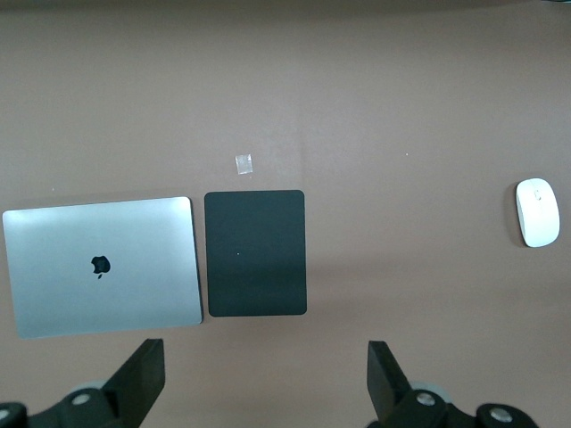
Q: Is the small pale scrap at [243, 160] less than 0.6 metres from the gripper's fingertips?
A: Yes
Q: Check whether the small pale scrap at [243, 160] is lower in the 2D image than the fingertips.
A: No
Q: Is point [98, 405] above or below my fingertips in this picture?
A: Below
